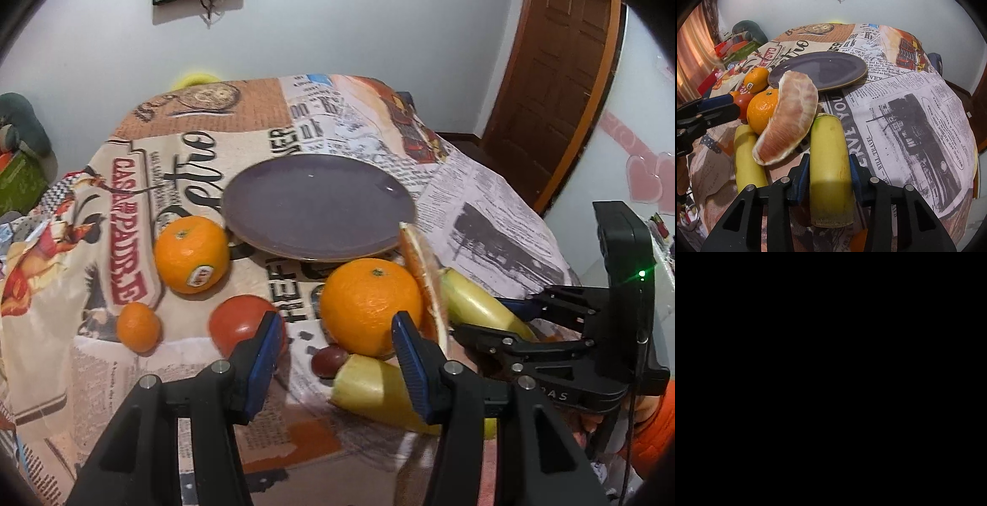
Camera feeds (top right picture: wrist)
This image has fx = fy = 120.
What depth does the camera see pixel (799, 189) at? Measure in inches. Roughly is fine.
3 inches
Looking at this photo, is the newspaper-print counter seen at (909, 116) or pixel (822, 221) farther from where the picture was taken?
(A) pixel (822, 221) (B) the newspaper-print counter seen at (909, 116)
B
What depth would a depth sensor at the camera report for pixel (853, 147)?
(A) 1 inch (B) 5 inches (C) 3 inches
B
